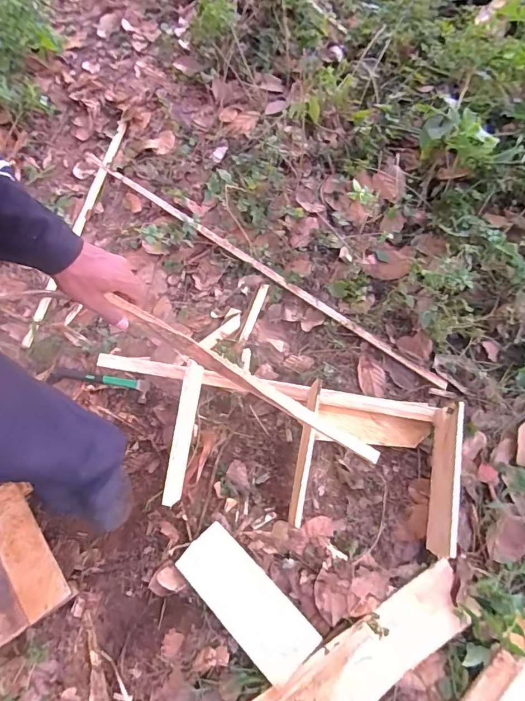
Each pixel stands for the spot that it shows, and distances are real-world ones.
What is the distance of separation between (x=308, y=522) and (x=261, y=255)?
2.303 ft

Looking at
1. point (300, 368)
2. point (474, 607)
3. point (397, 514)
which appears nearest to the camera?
point (474, 607)

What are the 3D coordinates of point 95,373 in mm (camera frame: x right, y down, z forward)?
(-424, 59, 1112)

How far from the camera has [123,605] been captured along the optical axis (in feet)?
3.024

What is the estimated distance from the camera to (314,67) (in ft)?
4.977

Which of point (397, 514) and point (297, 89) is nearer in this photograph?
point (397, 514)

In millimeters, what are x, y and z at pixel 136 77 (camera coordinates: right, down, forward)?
(-441, -955, 1536)

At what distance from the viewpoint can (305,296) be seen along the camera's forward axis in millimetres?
1170

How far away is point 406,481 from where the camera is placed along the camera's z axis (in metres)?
0.992

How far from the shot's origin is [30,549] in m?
0.917

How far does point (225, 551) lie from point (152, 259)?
0.792m

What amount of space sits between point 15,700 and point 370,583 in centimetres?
70.8

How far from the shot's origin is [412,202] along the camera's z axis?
1245mm

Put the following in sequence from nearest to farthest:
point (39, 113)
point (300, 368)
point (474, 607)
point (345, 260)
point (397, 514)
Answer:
point (474, 607) < point (397, 514) < point (300, 368) < point (345, 260) < point (39, 113)

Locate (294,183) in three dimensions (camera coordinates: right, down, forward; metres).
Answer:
(0.095, -0.494, 1.300)

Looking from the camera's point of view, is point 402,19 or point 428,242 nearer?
point 428,242

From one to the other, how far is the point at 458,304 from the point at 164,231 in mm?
789

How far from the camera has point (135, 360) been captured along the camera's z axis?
109.8 centimetres

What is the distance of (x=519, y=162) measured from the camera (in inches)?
46.33

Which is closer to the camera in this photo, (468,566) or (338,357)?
(468,566)

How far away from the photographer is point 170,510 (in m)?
0.996

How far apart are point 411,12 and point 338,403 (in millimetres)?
1457

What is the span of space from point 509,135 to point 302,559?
4.220ft
